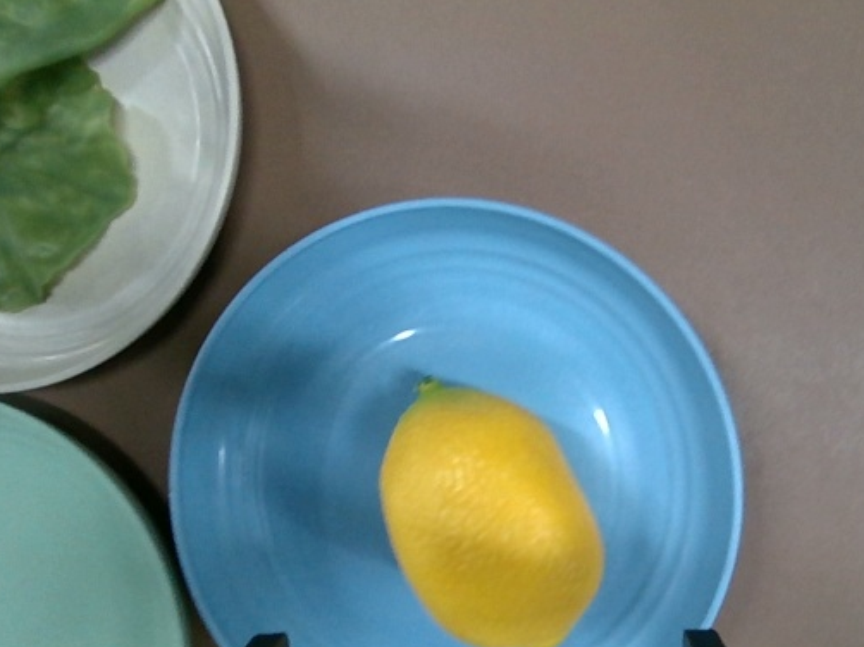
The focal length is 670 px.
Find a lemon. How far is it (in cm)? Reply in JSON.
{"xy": [491, 525], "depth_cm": 18.2}
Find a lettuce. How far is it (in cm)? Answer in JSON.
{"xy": [55, 171], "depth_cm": 24.2}
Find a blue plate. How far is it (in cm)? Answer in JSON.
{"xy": [491, 296], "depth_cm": 23.0}
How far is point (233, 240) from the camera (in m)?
0.250
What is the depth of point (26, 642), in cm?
25.0
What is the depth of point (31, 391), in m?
0.261
